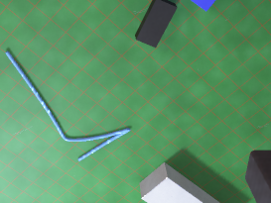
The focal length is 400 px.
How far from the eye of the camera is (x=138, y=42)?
0.415 metres

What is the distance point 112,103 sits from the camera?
45.0cm

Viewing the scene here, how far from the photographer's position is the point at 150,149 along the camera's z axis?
48.6 cm

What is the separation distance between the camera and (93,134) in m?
0.469

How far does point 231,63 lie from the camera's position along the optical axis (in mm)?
436

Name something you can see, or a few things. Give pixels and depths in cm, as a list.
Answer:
- block (155, 21): 39.0 cm

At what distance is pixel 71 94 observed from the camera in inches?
17.32

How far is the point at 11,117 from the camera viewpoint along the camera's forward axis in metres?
0.449
